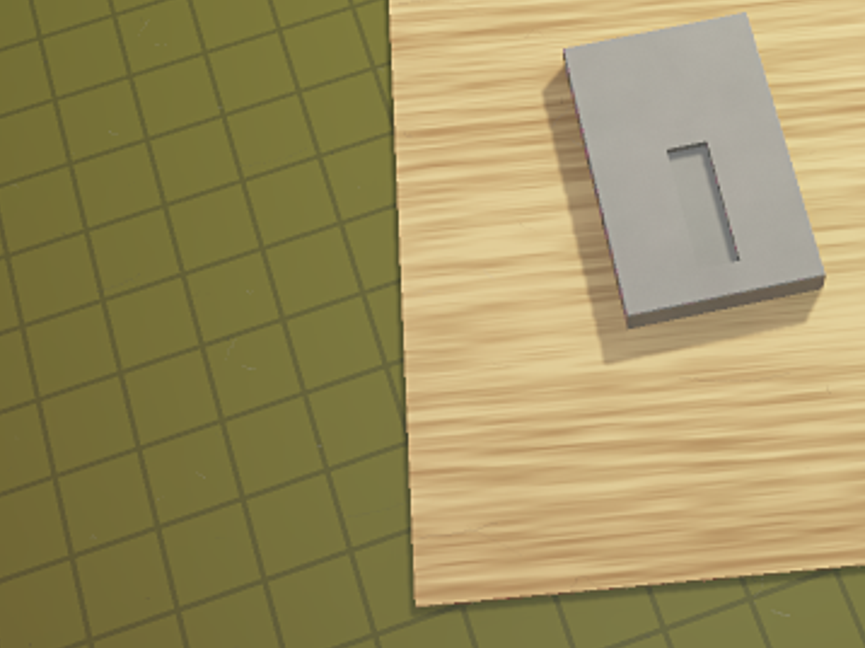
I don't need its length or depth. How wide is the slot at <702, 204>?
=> roughly 2 cm
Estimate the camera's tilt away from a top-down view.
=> roughly 24 deg
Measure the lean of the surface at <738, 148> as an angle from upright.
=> roughly 90 deg
